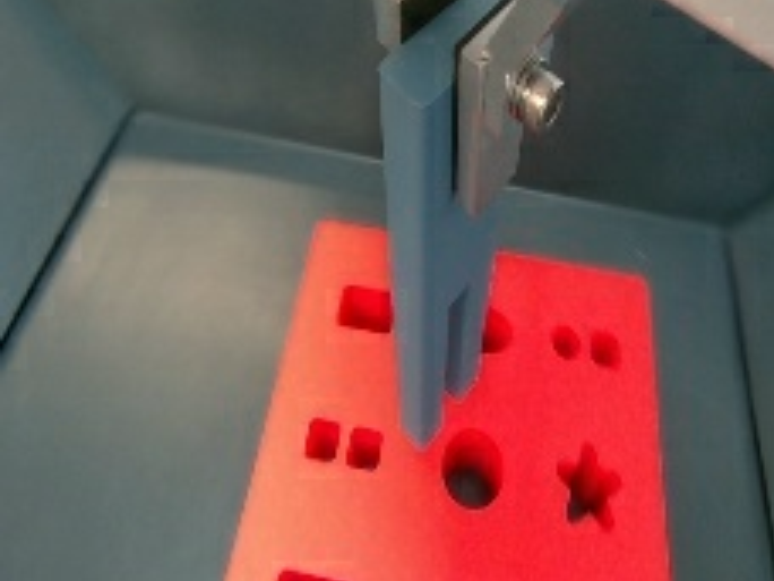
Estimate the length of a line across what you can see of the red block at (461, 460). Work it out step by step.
True size ~ 23.0 cm
Edges: (259, 460), (660, 460)
Size in the image = 660 - 259 = 401 px
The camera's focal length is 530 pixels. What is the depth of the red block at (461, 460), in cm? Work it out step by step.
Depth = focal length * true size / size in the image = 530 * 23.0 / 401 = 30.4 cm
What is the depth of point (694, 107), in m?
0.390
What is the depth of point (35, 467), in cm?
34.3
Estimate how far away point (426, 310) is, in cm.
16.5
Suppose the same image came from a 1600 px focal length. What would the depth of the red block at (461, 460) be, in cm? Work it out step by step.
Depth = focal length * true size / size in the image = 1600 * 23.0 / 401 = 91.8 cm
